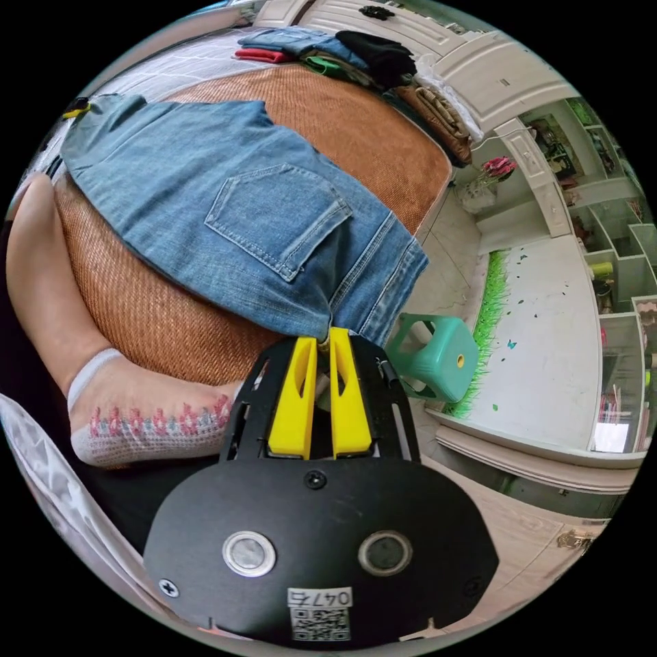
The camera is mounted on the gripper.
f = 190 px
Compute the depth of the spot at 492,241 in camera coordinates. 48.8 inches
What's the depth of the green stool in this frame? 24.9 inches
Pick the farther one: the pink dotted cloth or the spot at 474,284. not in frame
Can you tell if the spot at 363,397 is more than 5 inches away from the camera? Write 1 for yes and 0 for no. 0
